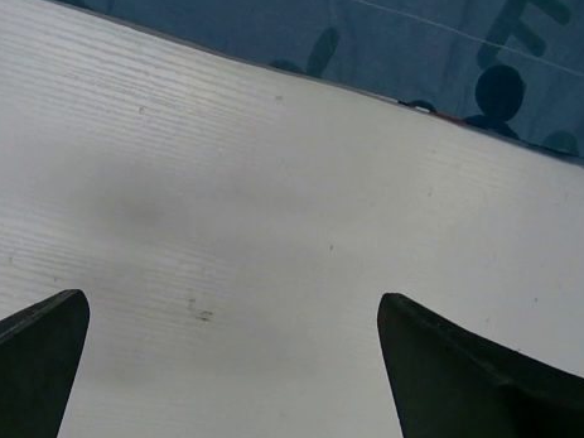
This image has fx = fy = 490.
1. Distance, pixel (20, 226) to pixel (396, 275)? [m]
0.220 metres
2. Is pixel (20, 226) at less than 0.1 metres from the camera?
no
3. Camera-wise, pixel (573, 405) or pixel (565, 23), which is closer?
pixel (573, 405)
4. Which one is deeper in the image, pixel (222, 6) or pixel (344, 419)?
pixel (344, 419)
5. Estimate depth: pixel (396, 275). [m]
0.315 metres
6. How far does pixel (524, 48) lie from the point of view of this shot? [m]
0.314 metres
